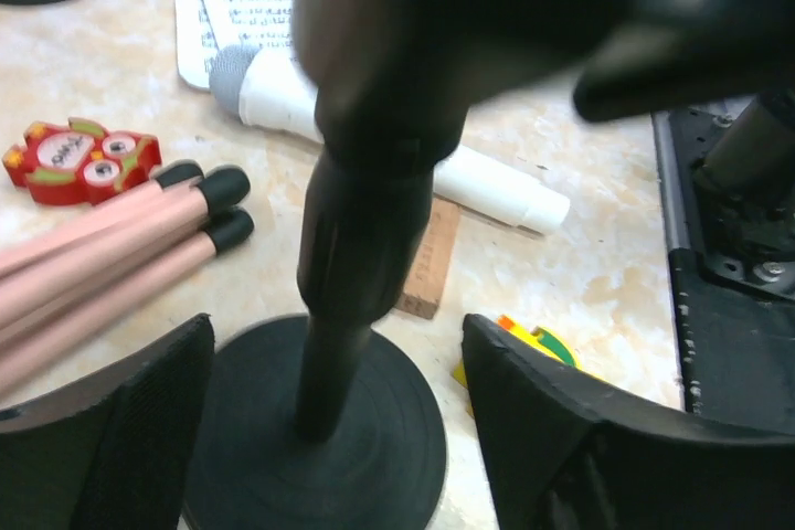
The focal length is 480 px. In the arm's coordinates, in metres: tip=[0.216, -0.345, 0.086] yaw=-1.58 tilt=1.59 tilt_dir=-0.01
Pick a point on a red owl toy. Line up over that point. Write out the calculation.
Red owl toy: pixel (77, 165)
Where the gripper would land: (320, 421)
Offset right in the image ~ -0.136 m
Offset up in the image ~ 0.123 m
Image right, in the arm's axes = (cos(yaw), sin(yaw)) = (cos(-1.58), sin(-1.58)) = (-0.009, -1.000)
Image up, in the arm's axes = (-sin(yaw), cos(yaw)) = (1.000, -0.009)
Move = offset right * image right + offset up * image up = -0.136 * (-0.009, -1.000) + 0.123 * (1.000, -0.009) = (0.124, 0.135) m
Goal = tip + move = (0.216, -0.345) + (0.124, 0.135) = (0.340, -0.210) m
Length of the move = sqrt(0.124**2 + 0.135**2) = 0.183 m
Lined up before moving (within 0.02 m)? 0.183 >= 0.02, so no
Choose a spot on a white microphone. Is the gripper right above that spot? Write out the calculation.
White microphone: pixel (263, 91)
Where the gripper would land: (320, 421)
Offset right in the image ~ -0.044 m
Offset up in the image ~ 0.185 m
Image right, in the arm's axes = (cos(yaw), sin(yaw)) = (cos(-1.58), sin(-1.58)) = (-0.009, -1.000)
Image up, in the arm's axes = (-sin(yaw), cos(yaw)) = (1.000, -0.009)
Move = offset right * image right + offset up * image up = -0.044 * (-0.009, -1.000) + 0.185 * (1.000, -0.009) = (0.185, 0.042) m
Goal = tip + move = (0.216, -0.345) + (0.185, 0.042) = (0.401, -0.303) m
Length of the move = sqrt(0.185**2 + 0.042**2) = 0.190 m
Lined up (within 0.02 m)? 0.190 >= 0.02, so no
